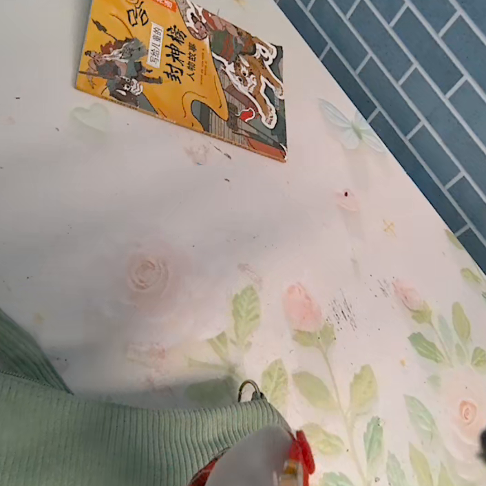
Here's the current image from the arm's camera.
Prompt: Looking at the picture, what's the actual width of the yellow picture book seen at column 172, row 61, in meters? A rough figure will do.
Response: Roughly 0.22 m

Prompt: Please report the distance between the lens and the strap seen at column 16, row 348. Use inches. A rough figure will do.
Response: Roughly 12 in

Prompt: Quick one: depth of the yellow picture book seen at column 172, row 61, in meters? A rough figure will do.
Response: Roughly 0.49 m

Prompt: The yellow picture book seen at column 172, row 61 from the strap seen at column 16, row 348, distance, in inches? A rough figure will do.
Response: Roughly 13 in

